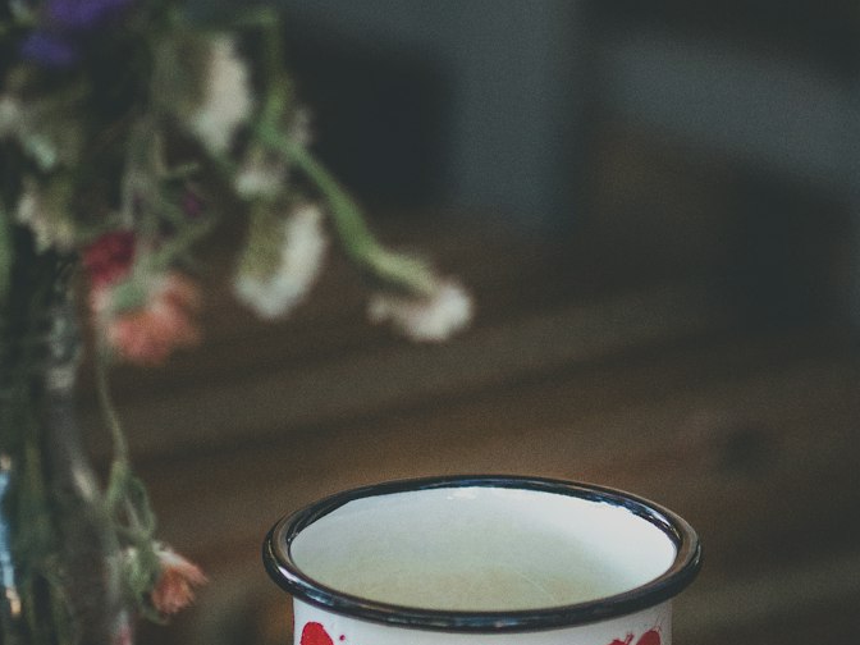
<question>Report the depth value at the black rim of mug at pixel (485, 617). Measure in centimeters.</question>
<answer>Close to 78.5 cm.</answer>
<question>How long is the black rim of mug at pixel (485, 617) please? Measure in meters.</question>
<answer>It measures roughly 0.087 m.</answer>
